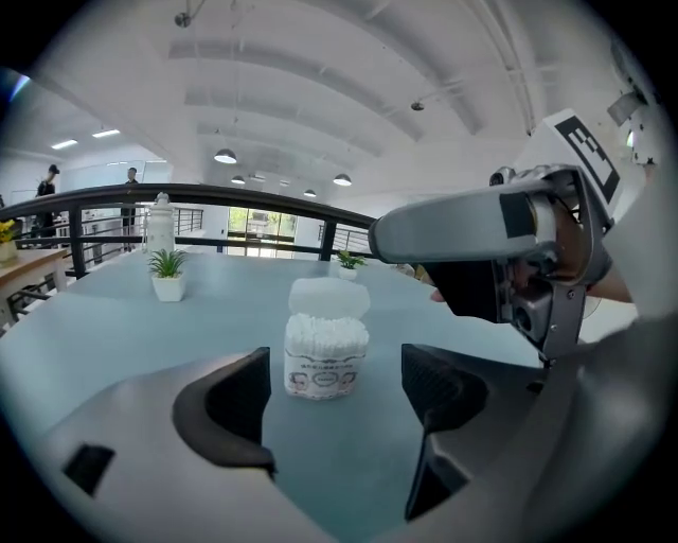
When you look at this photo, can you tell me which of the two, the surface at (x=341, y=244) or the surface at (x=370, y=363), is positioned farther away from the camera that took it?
the surface at (x=341, y=244)

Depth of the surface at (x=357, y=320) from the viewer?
approximately 0.5ft

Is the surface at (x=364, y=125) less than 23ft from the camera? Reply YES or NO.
YES

